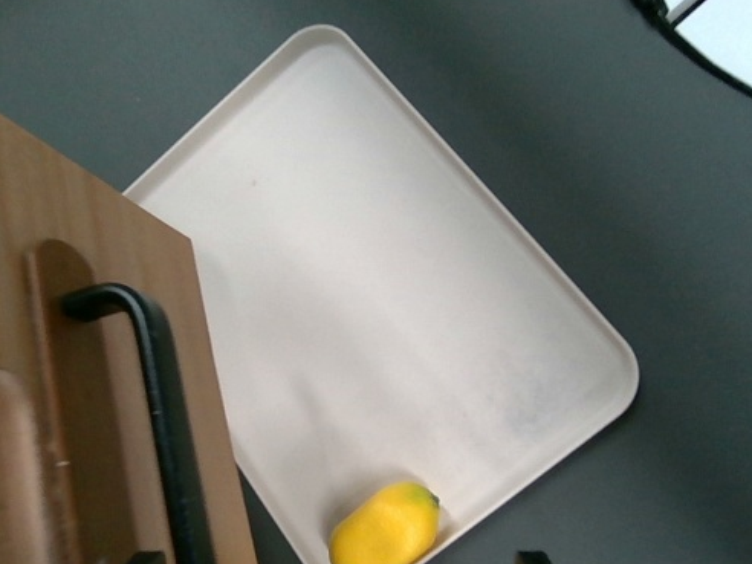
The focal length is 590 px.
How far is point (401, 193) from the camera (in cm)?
44.4
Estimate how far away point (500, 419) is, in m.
0.410
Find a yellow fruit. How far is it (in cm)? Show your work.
Pixel: (390, 531)
Opposite edges: (362, 504), (410, 563)
Size in pixels = √((410 - 362)² + (563 - 504)²) = 76 px
True size ≈ 4.9 cm
Distance = focal length × true size / size in pixels = 590 × 4.9 / 76 = 38.0 cm
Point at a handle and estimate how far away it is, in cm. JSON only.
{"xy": [87, 304], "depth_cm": 19.5}
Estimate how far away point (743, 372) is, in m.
0.376
